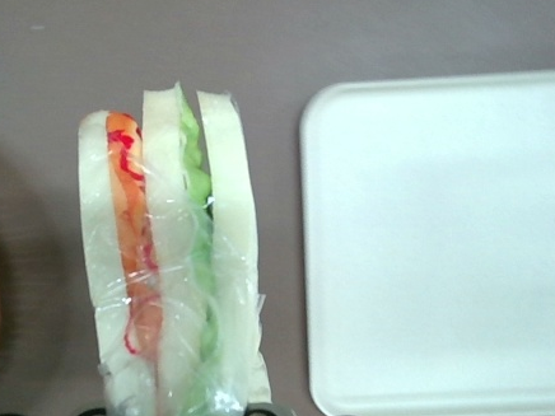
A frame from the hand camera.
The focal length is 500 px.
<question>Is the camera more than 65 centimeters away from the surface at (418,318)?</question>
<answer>No.</answer>
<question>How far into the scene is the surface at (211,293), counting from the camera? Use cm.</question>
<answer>About 12 centimeters.</answer>
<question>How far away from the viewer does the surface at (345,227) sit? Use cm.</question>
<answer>About 39 centimeters.</answer>
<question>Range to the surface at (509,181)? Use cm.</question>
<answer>About 39 centimeters.</answer>
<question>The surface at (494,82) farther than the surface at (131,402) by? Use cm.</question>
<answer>About 27 centimeters.</answer>
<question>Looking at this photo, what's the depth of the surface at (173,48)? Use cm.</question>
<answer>About 36 centimeters.</answer>
